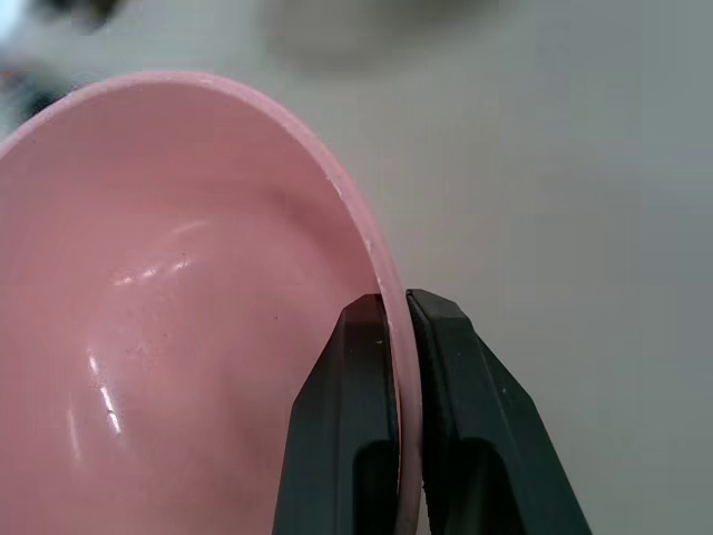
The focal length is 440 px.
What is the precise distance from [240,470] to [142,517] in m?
0.038

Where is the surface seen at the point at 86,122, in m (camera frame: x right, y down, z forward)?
(-0.066, -0.037, 0.108)

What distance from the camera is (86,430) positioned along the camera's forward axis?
0.466 feet

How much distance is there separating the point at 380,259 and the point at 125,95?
0.070 meters

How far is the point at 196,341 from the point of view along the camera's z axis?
13.4 centimetres

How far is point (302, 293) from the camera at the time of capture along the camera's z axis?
123mm

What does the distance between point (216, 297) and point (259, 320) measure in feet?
0.054

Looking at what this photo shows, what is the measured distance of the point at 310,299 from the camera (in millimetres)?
122

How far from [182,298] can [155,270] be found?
0.014 metres

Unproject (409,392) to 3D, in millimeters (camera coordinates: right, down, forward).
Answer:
(9, 19, 70)

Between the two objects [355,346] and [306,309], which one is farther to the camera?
[306,309]

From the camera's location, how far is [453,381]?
0.209 feet

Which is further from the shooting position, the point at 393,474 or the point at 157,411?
the point at 157,411

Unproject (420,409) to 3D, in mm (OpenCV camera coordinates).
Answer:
(10, 22, 69)

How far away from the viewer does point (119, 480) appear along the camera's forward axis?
136 mm

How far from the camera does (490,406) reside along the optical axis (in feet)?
0.203

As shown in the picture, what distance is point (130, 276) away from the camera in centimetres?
14.2

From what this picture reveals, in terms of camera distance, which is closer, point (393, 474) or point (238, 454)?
point (393, 474)

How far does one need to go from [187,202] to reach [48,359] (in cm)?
7.2

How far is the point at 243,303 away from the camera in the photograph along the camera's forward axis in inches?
5.13
